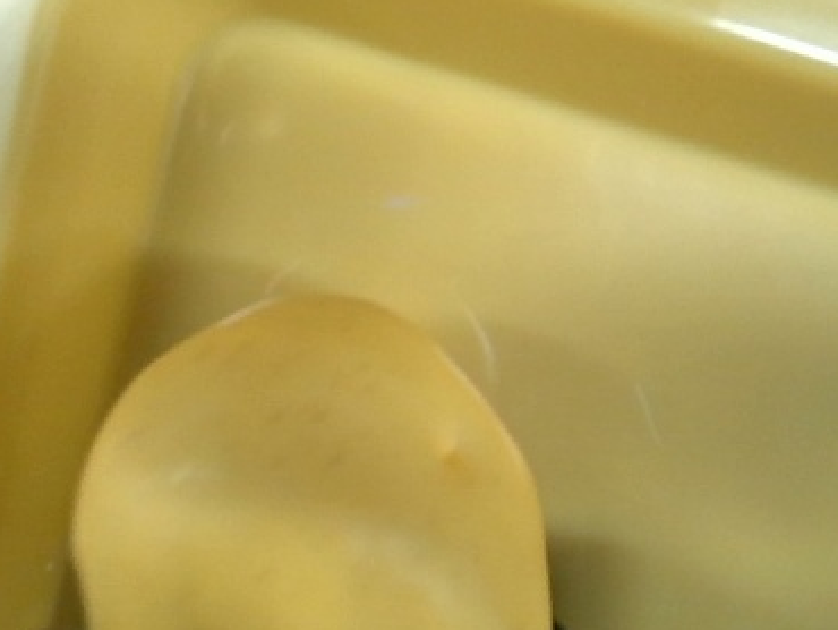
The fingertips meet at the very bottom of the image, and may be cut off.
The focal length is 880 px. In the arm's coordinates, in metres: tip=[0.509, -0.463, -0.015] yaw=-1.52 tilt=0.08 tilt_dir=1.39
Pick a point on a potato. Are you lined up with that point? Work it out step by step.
Potato: pixel (313, 565)
Going straight down, the gripper lands at: (346, 612)
Gap right in the picture ≈ 0.007 m, ignoring height (the point only appears left of the landing spot because of the viewpoint)
Gap up in the picture ≈ 0.036 m
Picture right, in the arm's axes = (cos(yaw), sin(yaw)) = (cos(-1.52), sin(-1.52)) = (0.051, -0.999)
Picture up, in the arm's axes = (-sin(yaw), cos(yaw)) = (0.999, 0.051)
Move = gap right · picture right + gap up · picture up = 0.007 · (0.051, -0.999) + 0.036 · (0.999, 0.051) = (0.036, -0.005) m
New position = tip + move = (0.509, -0.463) + (0.036, -0.005) = (0.545, -0.468) m
Length of the move = √(0.036² + (-0.005)²) = 0.036 m
Lined up (within 0.02 m)? 0.036 ≥ 0.02, so no
